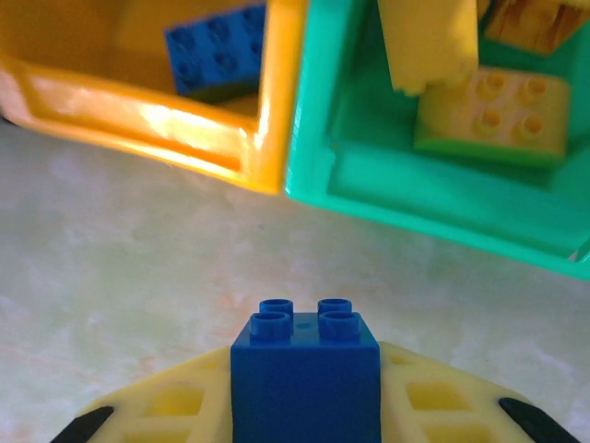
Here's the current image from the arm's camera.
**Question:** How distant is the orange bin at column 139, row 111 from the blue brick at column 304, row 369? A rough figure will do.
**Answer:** 11cm

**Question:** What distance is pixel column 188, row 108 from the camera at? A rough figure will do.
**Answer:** 13cm

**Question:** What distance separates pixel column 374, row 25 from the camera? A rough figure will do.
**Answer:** 17cm

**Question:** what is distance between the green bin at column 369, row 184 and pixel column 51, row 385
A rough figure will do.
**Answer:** 17cm

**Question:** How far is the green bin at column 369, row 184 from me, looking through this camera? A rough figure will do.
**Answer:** 12cm

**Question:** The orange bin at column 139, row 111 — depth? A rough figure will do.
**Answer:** 13cm

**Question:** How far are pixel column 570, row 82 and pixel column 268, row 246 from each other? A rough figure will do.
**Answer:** 15cm

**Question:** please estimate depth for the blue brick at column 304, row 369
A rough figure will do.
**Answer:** 8cm

